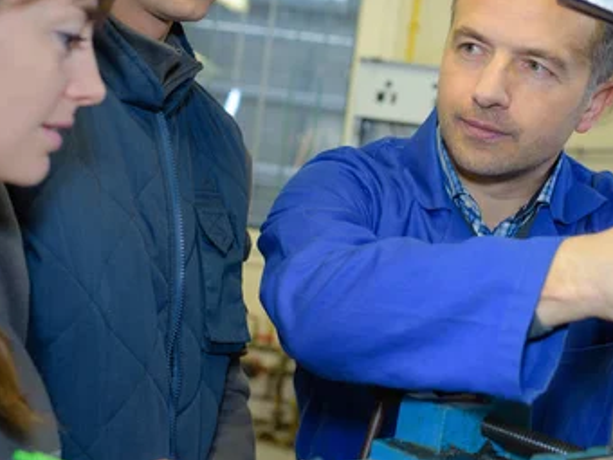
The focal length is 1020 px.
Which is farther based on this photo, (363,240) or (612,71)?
(612,71)

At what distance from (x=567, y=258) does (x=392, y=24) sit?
2863mm

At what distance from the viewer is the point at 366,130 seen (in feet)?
10.5

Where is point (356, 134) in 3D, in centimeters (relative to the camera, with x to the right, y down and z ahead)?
(16, -30, 324)

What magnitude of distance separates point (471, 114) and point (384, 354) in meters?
0.41

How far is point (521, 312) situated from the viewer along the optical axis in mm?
691

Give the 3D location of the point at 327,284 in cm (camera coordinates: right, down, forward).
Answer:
(2, 4, 79)

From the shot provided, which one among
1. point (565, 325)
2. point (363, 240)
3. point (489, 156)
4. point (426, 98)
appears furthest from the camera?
point (426, 98)

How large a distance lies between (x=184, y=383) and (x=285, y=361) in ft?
7.97

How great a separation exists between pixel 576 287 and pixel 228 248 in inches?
21.7

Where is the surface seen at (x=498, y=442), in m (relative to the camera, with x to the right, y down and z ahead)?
(0.14, 0.16, 0.76)

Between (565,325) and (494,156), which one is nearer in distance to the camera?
(565,325)

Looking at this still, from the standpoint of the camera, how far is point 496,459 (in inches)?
29.4

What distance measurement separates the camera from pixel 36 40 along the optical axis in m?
0.76

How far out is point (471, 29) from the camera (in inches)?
42.8

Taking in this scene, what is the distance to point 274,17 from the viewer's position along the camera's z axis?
365 centimetres

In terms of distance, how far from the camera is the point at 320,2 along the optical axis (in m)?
3.61

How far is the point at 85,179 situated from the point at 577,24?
543 millimetres

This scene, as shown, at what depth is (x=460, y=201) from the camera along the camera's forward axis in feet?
3.61

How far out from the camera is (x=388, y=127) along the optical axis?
10.5 feet

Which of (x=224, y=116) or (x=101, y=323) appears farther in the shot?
(x=224, y=116)

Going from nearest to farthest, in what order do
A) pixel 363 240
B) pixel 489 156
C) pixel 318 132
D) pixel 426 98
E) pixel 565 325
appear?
pixel 565 325
pixel 363 240
pixel 489 156
pixel 426 98
pixel 318 132

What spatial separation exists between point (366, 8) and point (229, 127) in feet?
7.71
